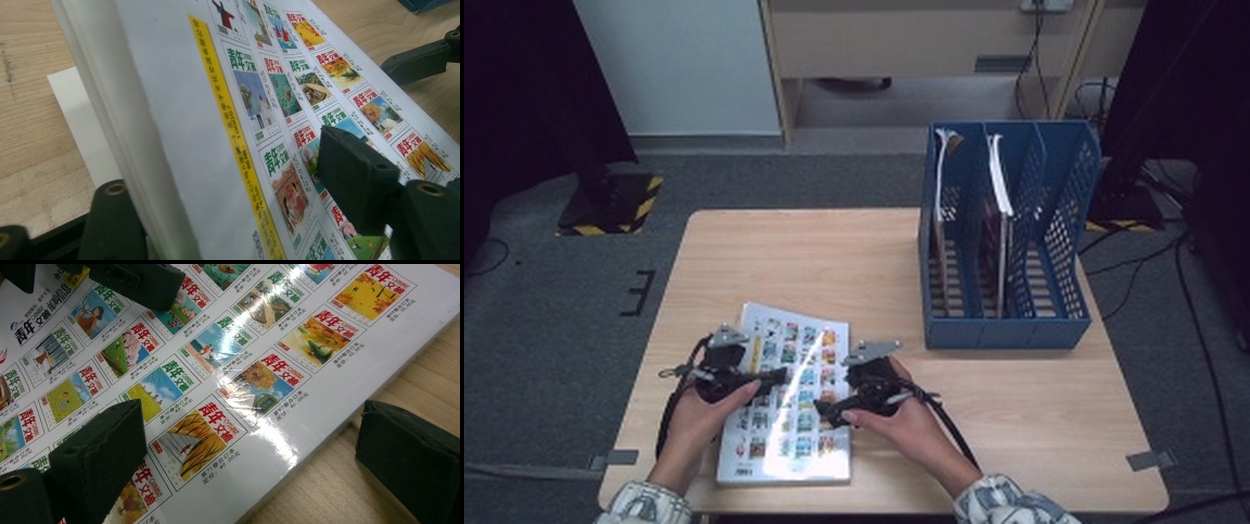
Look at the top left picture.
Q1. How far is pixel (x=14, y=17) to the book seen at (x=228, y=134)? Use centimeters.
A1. 16.4 cm

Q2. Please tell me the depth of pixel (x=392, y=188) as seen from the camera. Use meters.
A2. 0.066 m

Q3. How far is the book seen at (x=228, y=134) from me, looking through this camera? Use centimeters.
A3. 6.9 cm

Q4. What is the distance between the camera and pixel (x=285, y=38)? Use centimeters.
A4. 14.9 cm

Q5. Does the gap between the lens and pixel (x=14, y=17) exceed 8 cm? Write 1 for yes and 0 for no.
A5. 1

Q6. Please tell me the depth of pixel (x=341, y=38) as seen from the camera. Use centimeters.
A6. 16.9 cm

